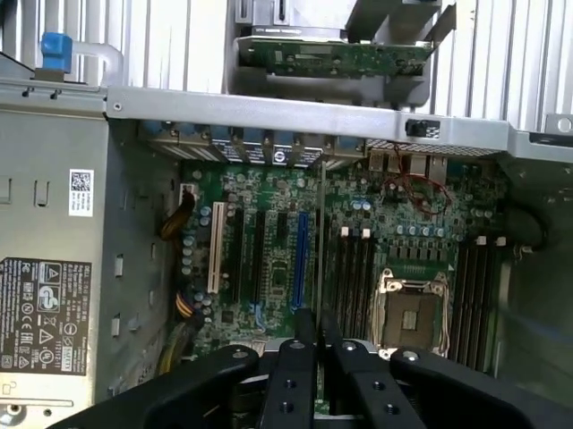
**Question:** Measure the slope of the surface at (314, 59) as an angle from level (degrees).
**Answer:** 88°

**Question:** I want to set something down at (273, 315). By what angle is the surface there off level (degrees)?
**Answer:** 5°

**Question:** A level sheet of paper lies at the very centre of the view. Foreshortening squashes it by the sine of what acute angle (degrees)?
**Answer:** 85°

